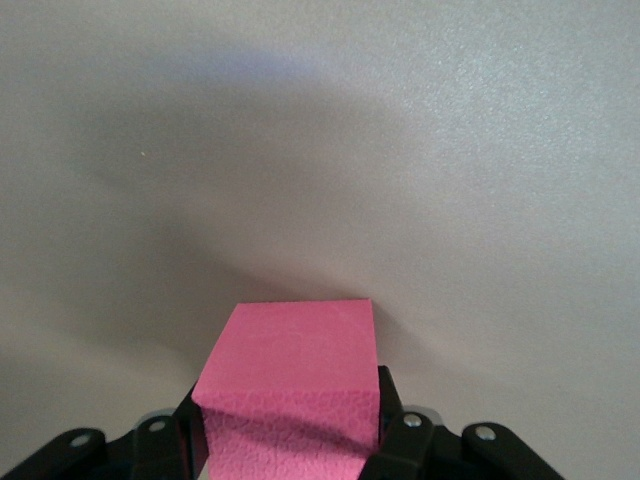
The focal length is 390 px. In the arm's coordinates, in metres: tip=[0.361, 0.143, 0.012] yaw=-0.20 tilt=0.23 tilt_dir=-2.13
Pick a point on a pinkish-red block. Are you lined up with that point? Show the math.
Pinkish-red block: at (287, 394)
Where the gripper would land: (297, 382)
Gap right in the picture ~ 0.003 m
Gap up in the picture ~ 0.028 m (measured parallel to the ground, though from here the point appears below the landing spot)
Picture right, in the arm's axes = (cos(yaw), sin(yaw)) = (cos(-0.20), sin(-0.20)) = (0.980, -0.199)
Picture up, in the arm's axes = (-sin(yaw), cos(yaw)) = (0.199, 0.980)
Move = gap right * picture right + gap up * picture up = 0.003 * (0.980, -0.199) + 0.028 * (0.199, 0.980) = (0.009, 0.027) m
New position = tip + move = (0.361, 0.143) + (0.009, 0.027) = (0.370, 0.170) m
Length of the move = sqrt(0.009**2 + 0.027**2) = 0.028 m
Lined up (within 0.02 m)? 0.028 >= 0.02, so no
